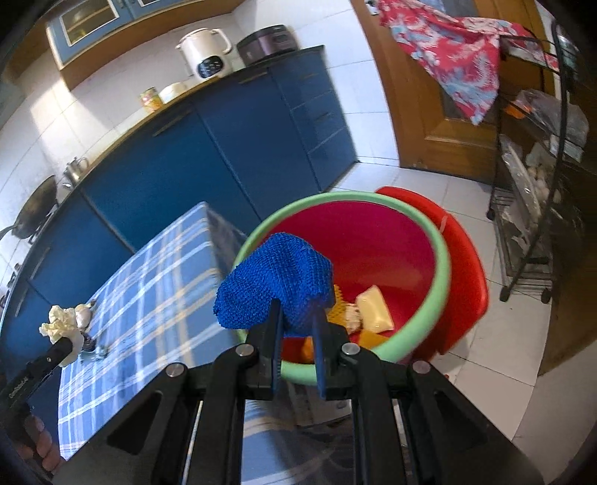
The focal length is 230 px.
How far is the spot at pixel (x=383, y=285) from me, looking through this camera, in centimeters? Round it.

It's 38 cm away.

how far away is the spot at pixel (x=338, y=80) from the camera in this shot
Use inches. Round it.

39 in, roughly.

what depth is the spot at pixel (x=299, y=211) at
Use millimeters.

I'd estimate 323 mm.

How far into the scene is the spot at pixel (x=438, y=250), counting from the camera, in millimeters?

181 mm.

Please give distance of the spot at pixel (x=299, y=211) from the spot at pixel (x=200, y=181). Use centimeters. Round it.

Best guess: 57 cm.

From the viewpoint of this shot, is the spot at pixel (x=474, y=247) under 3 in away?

Nope.

